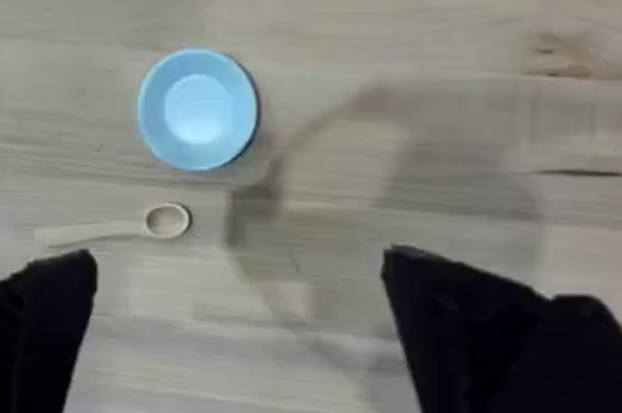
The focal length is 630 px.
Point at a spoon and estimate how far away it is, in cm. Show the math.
Location: (116, 229)
Edge pixels: (38, 229), (191, 219)
Span in pixels = √((191 − 38)² + (229 − 219)²) = 153 px
Physical span ≈ 11.0 cm
Distance from the camera = focal length × physical span ÷ span in pixels = 630 × 11.0 ÷ 153 = 45.3 cm
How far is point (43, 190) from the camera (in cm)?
44.1
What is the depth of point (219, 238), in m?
0.429
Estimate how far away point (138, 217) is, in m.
0.434
